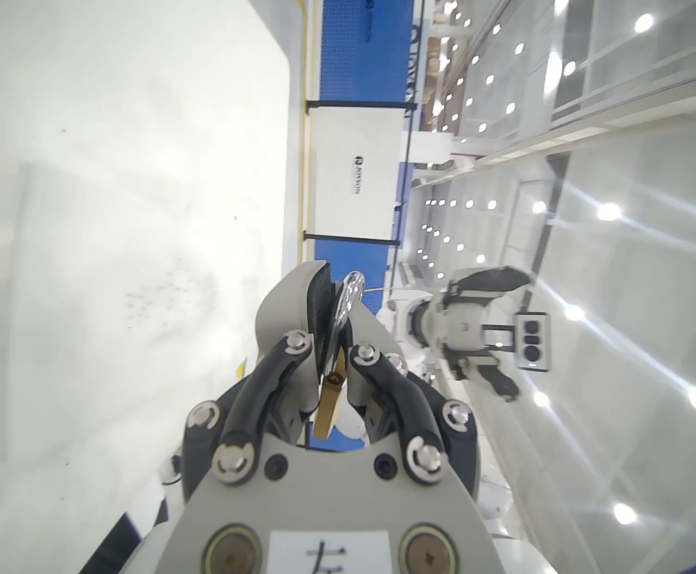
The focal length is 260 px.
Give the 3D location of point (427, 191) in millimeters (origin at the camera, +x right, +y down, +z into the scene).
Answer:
(3392, -3703, 9866)

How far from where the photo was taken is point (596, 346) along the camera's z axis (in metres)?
6.411

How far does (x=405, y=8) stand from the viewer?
7.544 feet

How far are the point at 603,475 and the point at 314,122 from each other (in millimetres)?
9751

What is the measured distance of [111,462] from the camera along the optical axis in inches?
9.23

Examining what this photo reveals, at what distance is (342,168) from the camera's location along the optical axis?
2.999 metres

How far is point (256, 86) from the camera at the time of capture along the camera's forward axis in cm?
41.3

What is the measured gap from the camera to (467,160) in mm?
8949

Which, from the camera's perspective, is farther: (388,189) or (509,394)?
(388,189)

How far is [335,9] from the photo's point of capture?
237.9cm

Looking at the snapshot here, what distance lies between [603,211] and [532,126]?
3333 mm

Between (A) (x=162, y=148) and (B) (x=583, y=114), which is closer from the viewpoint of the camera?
(A) (x=162, y=148)

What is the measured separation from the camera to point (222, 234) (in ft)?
1.269

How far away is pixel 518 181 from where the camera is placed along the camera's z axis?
27.455 feet

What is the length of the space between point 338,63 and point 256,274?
3.077 m

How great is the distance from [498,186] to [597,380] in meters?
6.507

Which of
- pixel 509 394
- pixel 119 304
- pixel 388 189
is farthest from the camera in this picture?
pixel 388 189

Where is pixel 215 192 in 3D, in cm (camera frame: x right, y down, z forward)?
(-17.0, -13.2, 35.2)

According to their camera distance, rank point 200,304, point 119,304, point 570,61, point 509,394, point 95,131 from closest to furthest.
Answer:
point 95,131 → point 119,304 → point 509,394 → point 200,304 → point 570,61

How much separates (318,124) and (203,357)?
3.142 m

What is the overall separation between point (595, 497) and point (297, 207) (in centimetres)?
955.6

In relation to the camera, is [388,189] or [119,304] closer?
[119,304]

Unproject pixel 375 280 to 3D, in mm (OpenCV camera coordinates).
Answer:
(493, -102, 3470)
